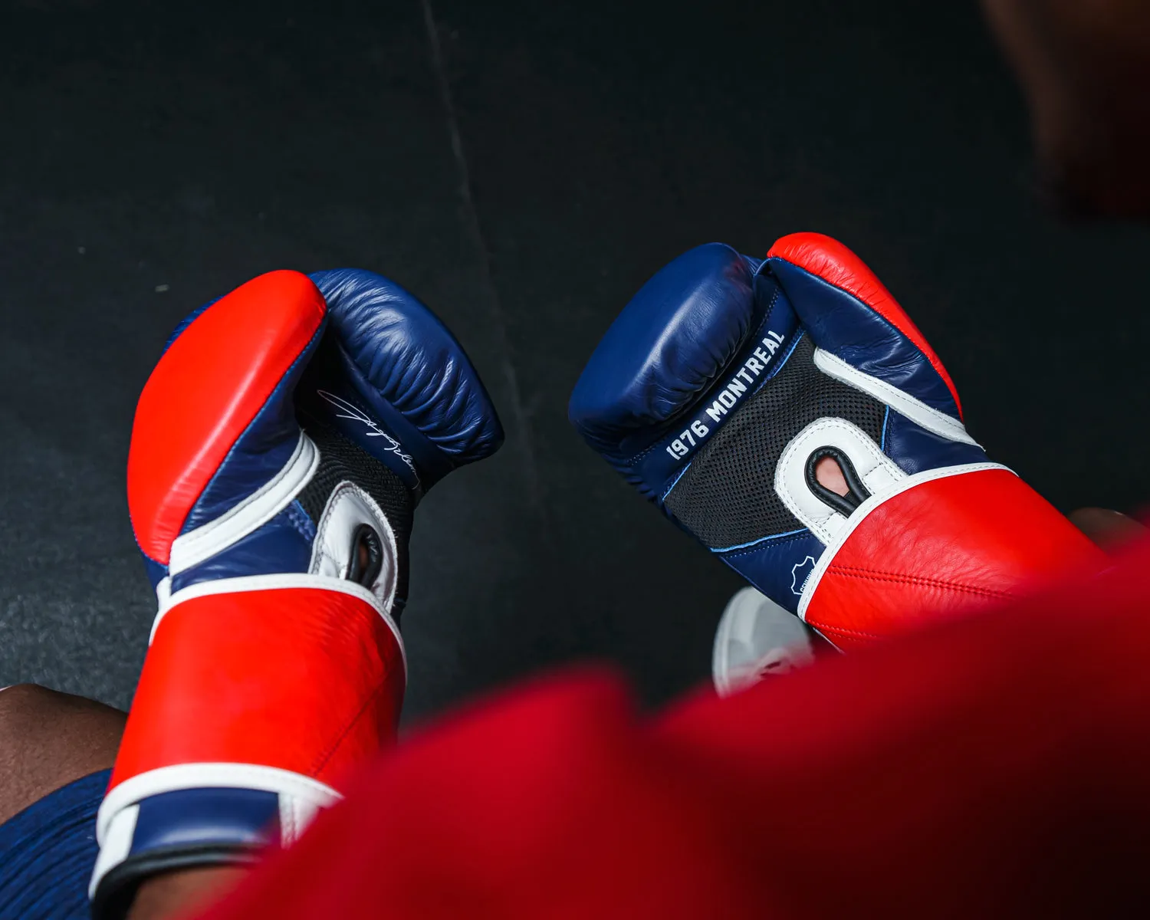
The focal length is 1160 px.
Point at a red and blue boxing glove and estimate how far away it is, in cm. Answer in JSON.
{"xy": [795, 409], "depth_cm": 63.4}
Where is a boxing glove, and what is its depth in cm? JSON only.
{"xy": [274, 559], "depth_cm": 52.9}
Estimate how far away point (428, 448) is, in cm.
62.2
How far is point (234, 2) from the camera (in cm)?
87.5
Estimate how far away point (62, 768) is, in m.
0.55
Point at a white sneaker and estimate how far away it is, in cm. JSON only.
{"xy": [757, 642], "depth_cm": 74.0}
